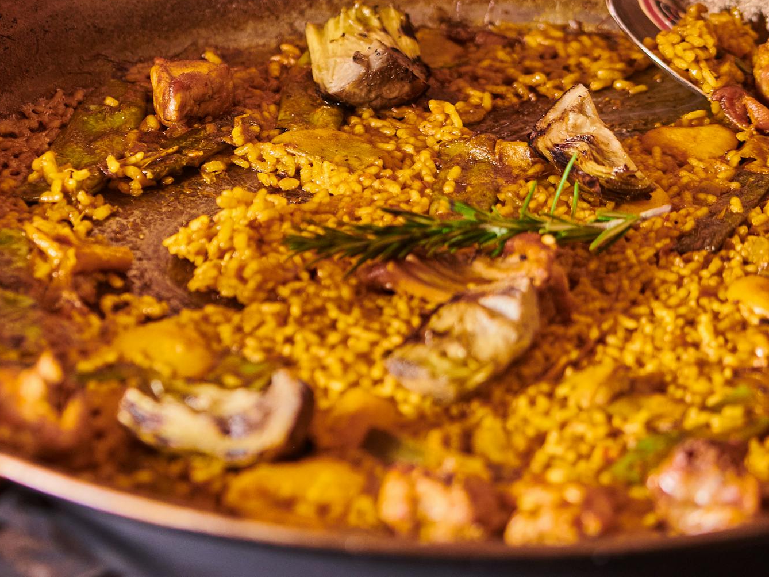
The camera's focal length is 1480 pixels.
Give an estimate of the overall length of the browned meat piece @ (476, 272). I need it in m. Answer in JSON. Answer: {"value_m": 0.055}
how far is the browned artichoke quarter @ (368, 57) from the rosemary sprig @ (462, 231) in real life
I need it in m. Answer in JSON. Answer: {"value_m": 0.097}
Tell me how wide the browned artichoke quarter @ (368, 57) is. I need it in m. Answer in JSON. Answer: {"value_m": 0.034}
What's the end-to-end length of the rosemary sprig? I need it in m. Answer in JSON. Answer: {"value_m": 0.102}
